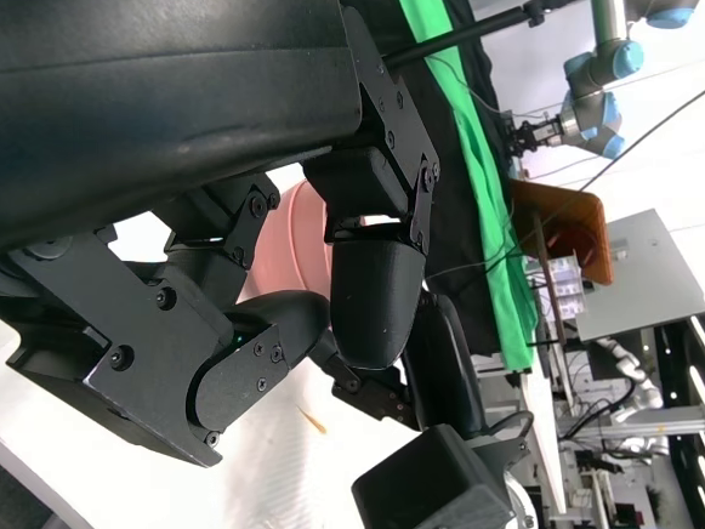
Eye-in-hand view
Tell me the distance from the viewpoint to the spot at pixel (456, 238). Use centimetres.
99.7 centimetres

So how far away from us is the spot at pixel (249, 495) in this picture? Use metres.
0.300 metres

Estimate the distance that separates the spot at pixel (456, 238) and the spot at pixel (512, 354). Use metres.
0.332 metres

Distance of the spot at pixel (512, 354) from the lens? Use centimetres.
111.7 centimetres

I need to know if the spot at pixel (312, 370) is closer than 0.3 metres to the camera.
No

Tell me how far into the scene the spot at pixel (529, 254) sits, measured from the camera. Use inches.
47.2 inches

